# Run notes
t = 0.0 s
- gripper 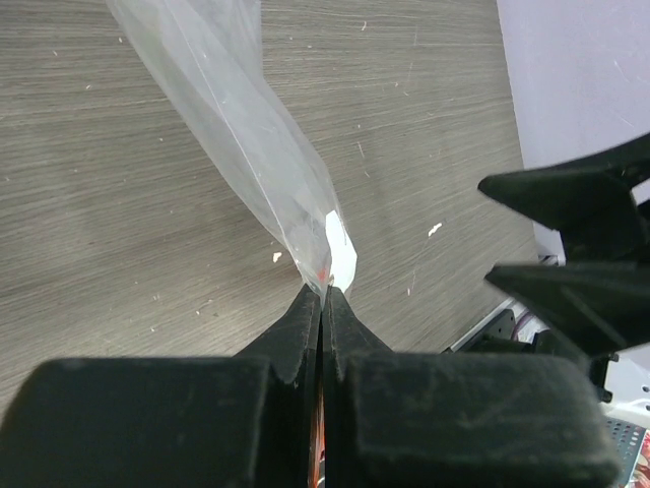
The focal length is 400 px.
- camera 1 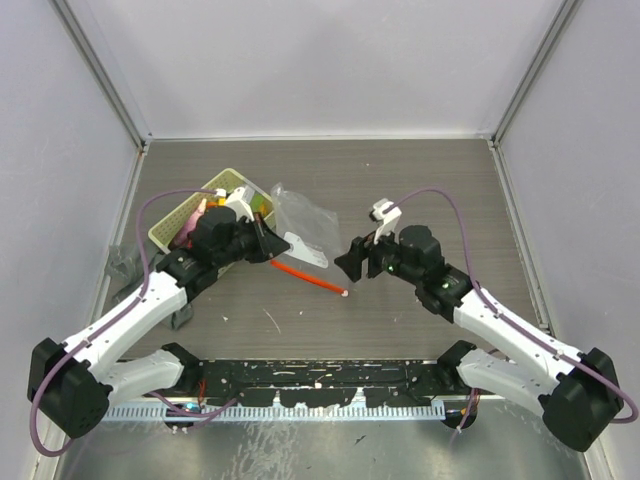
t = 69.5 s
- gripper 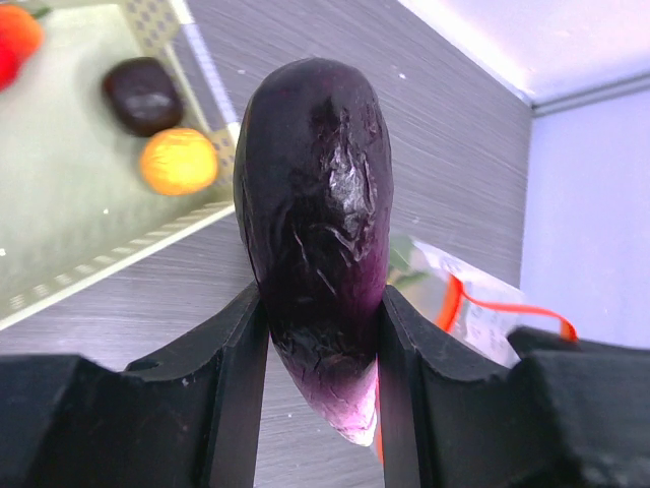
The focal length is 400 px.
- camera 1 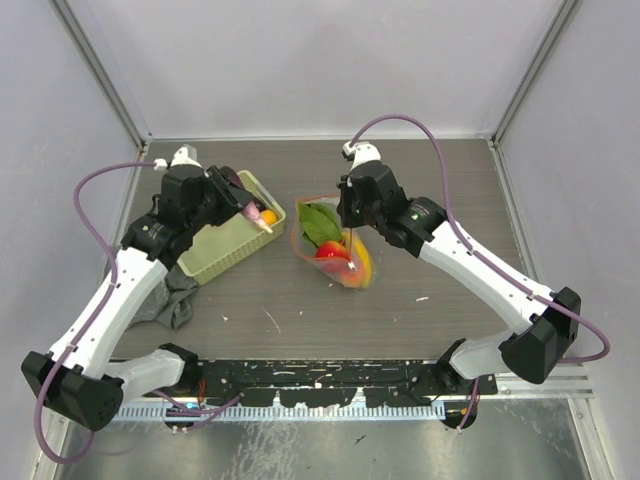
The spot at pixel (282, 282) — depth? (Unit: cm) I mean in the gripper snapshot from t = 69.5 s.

10.7 centimetres from the camera.

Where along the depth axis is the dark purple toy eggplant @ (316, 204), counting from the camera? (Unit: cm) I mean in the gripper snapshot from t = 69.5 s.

About 9.6 centimetres from the camera.

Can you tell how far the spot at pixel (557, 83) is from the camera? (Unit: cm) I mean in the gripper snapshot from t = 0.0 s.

That's 64.0 centimetres.

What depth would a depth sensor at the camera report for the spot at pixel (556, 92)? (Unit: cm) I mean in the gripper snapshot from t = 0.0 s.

Depth: 64.5 centimetres.

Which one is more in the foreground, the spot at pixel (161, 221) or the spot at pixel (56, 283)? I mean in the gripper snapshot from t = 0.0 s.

The spot at pixel (56, 283) sits closer.

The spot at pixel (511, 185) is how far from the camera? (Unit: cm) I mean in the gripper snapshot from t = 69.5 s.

About 76.8 centimetres.

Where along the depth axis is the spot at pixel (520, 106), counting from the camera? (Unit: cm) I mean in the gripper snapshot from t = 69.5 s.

Approximately 80.0 centimetres.

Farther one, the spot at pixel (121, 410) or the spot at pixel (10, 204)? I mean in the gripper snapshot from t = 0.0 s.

The spot at pixel (10, 204) is farther.

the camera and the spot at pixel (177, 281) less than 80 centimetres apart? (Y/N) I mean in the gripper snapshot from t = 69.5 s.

Y

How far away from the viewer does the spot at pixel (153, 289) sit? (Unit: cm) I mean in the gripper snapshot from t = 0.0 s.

Around 28.4 centimetres.

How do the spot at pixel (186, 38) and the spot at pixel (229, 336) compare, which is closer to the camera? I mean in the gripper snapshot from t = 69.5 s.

the spot at pixel (229, 336)

